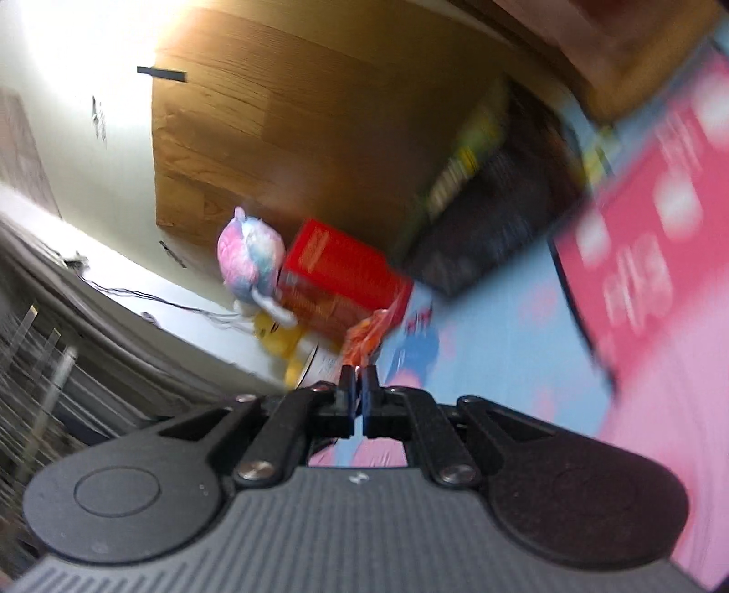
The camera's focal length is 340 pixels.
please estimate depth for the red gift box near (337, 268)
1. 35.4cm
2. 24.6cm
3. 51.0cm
3
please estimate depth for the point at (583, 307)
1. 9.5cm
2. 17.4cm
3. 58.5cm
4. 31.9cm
2
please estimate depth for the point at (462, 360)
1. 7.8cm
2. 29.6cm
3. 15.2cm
2
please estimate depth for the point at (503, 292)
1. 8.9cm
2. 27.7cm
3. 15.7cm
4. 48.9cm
2
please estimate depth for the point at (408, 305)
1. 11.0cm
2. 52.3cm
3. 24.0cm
2
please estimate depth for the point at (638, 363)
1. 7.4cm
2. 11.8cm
2
